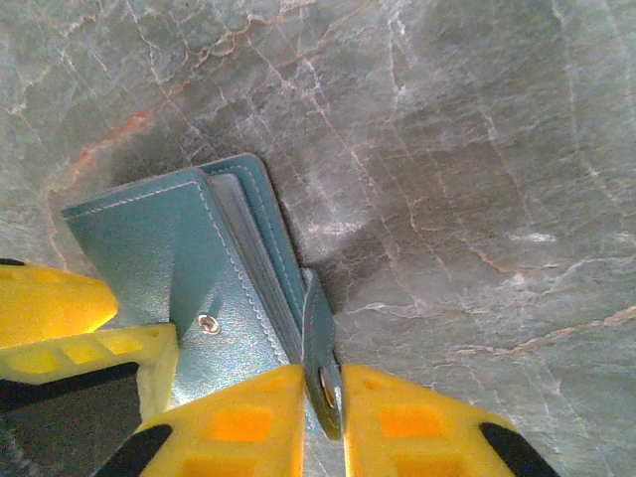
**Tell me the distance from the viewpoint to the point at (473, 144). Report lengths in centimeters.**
I'd estimate 9.4 cm.

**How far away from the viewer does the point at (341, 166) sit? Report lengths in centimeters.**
It's about 11.0 cm away.

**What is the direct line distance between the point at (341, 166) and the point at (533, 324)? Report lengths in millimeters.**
Roughly 71 mm.

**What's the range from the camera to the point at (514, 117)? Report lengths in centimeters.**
Somewhere near 8.9 cm.

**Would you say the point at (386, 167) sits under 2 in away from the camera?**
no

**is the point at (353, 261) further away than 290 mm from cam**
no

